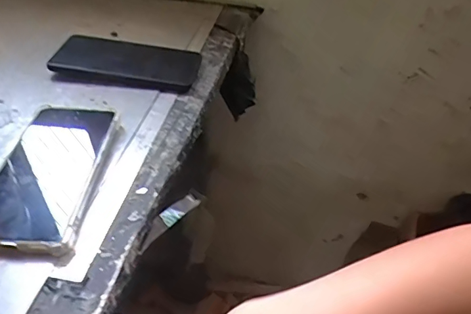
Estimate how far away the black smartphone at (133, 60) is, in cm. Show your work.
Edge pixels: (54, 54), (198, 74)
Physical span across the line of sight ~ 17.2 cm
Span in pixels = sqrt((198 - 54)**2 + (74 - 54)**2) = 145 px
Focal length ~ 450 px
Distance = focal length * physical span / span in pixels = 450 * 17.2 / 145 = 53.4 cm
